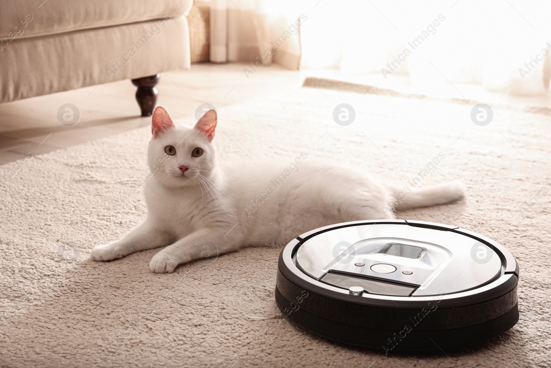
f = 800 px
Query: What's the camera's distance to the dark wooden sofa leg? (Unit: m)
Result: 2.37
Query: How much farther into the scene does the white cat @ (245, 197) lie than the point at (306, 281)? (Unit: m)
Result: 0.28
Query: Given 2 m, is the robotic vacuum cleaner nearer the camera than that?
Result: yes
